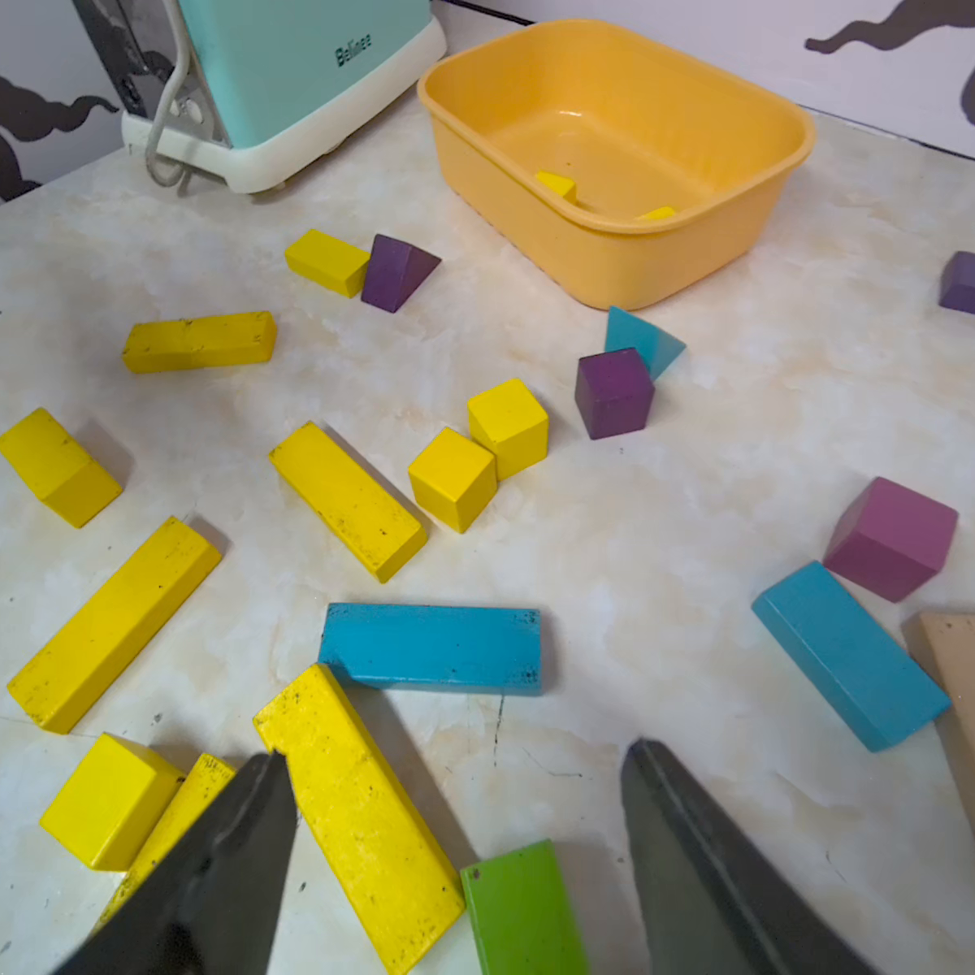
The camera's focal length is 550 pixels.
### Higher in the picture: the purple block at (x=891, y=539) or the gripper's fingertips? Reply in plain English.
The purple block at (x=891, y=539) is higher in the picture.

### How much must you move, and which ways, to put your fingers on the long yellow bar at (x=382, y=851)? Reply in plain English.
Along the gripper's own axes, the long yellow bar at (x=382, y=851) is offset from the fingertips by 2.6cm to the left, 9.8cm down and 4.6cm forward.

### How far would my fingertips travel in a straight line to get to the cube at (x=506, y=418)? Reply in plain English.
The distance from the fingertips to the cube at (x=506, y=418) is 18.3cm.

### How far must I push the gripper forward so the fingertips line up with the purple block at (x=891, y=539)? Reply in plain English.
Only counting the approach direction, the purple block at (x=891, y=539) is forward of the fingertip plane by 11.5cm.

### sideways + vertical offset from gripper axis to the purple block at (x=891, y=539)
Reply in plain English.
To center the purple block at (x=891, y=539) on the tool axis, the gripper moves 16.6cm to the right and 2.9cm down.

